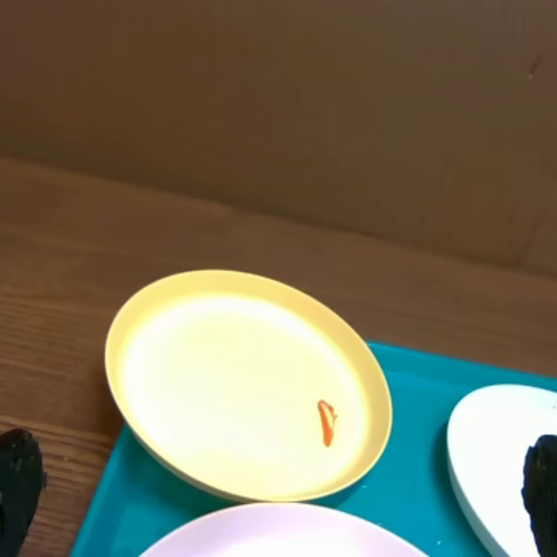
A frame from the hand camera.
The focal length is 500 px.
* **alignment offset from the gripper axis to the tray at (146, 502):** 2.8 inches left; 5.7 inches down
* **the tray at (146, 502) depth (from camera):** 10.1 inches
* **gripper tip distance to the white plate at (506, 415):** 12.6 inches
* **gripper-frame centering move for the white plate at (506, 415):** 6.4 inches right; 6.9 inches down
